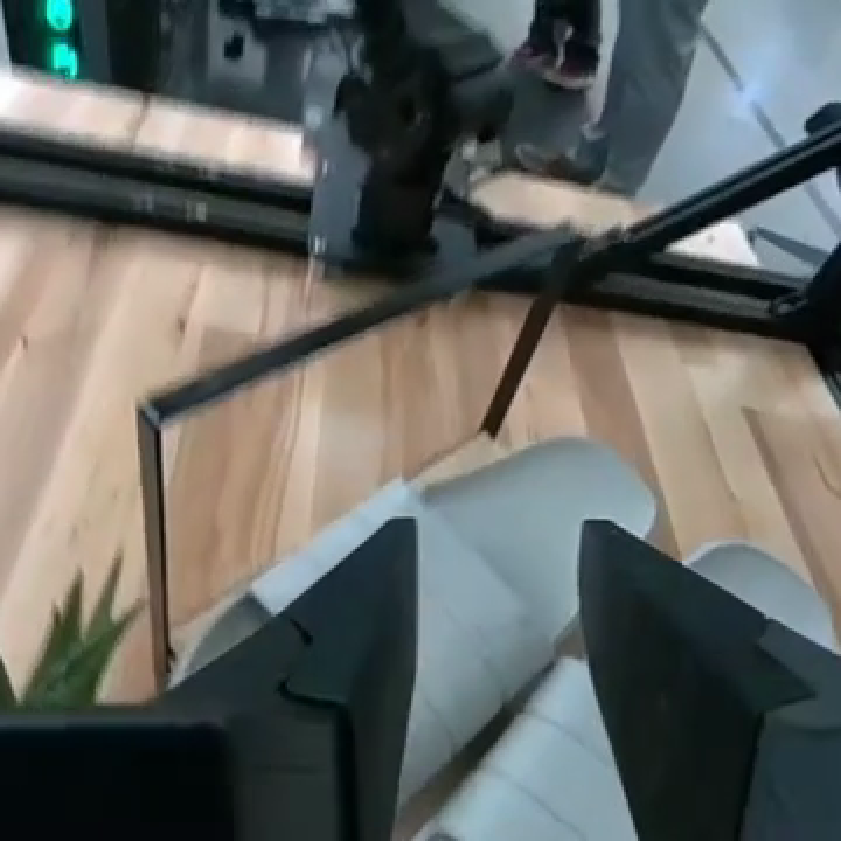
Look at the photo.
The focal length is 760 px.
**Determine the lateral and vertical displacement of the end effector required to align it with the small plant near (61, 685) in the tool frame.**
left: 17.3cm, down: 15.7cm

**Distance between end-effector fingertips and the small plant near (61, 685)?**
28.7cm

